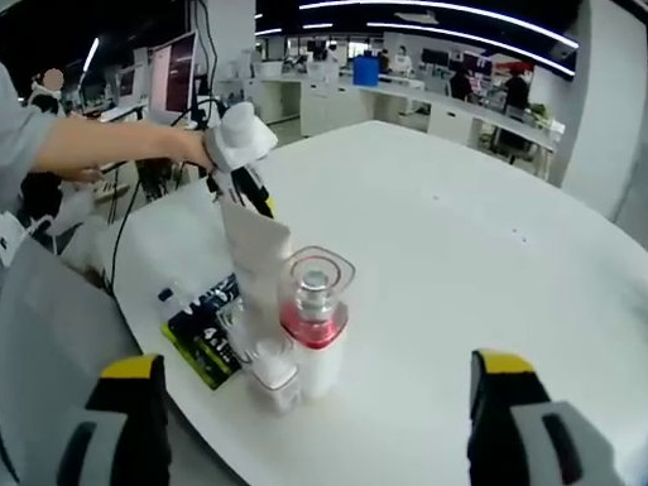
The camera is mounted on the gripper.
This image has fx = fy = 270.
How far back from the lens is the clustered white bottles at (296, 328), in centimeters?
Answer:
15.5
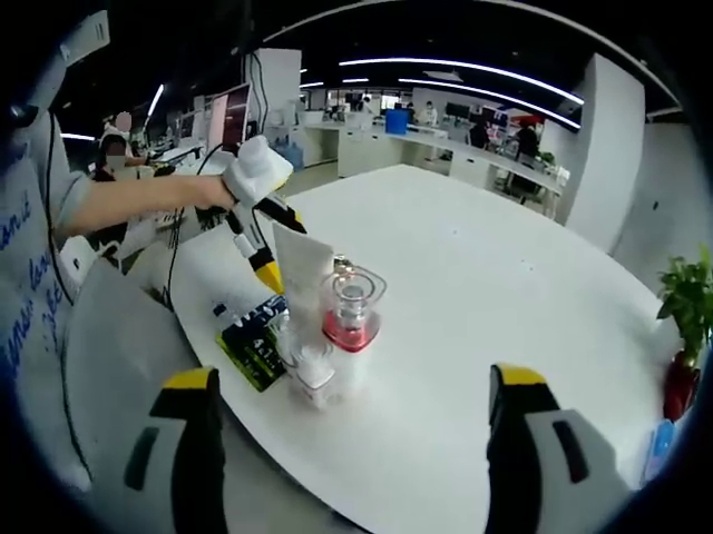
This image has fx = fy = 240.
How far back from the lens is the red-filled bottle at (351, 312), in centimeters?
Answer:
15.4
